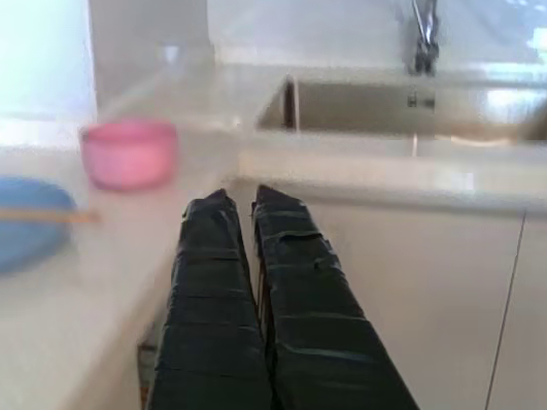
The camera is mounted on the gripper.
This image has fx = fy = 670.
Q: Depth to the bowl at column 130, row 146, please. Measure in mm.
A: About 811 mm from the camera.
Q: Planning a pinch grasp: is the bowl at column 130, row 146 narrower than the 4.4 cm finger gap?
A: no
